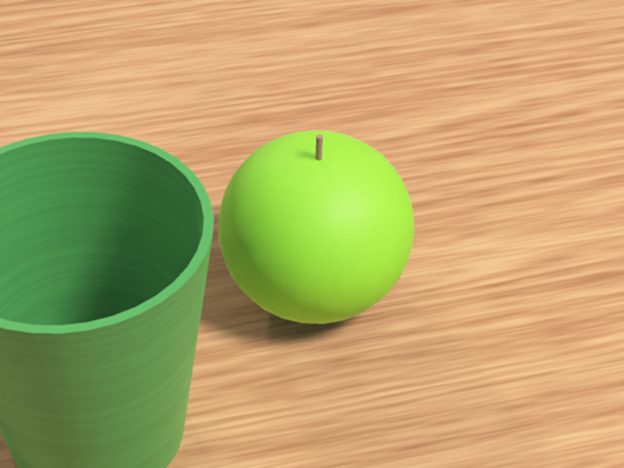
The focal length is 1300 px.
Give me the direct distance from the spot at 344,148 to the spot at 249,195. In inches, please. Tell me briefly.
The estimated distance from the spot at 249,195 to the spot at 344,148 is 1.5 in.
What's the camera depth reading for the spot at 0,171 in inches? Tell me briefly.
The spot at 0,171 appears at a camera distance of 16.4 in.
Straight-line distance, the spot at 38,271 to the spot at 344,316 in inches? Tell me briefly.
A string stretched from the spot at 38,271 to the spot at 344,316 would measure 4.4 in.
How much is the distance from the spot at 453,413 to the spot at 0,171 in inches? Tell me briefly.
The real-world distance between the spot at 453,413 and the spot at 0,171 is approximately 7.1 in.
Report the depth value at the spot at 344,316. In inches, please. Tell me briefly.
In this image, the depth of the spot at 344,316 is roughly 18.7 in.
